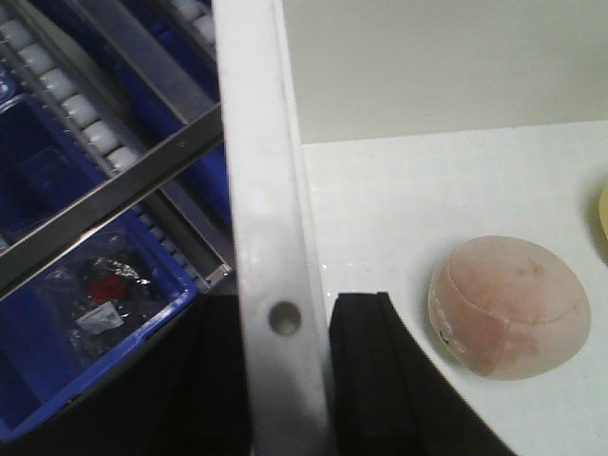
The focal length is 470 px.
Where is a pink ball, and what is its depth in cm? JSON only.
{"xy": [508, 305], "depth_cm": 24.4}
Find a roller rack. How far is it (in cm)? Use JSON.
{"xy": [77, 104], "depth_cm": 48.6}
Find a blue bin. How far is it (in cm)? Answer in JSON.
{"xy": [57, 332], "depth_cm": 85.4}
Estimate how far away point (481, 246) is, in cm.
27.2
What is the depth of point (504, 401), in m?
0.289
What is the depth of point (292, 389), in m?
0.078
